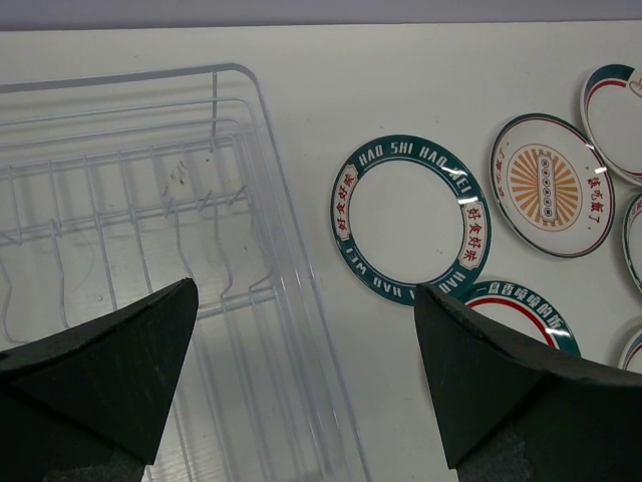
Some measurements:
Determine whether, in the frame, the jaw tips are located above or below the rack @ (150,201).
In the frame, the jaw tips are below the rack @ (150,201).
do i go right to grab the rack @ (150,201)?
No.
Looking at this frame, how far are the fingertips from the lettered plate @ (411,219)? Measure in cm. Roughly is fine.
34cm.
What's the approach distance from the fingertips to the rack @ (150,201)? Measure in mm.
199mm or so.
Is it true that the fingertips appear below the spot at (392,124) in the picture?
Yes.
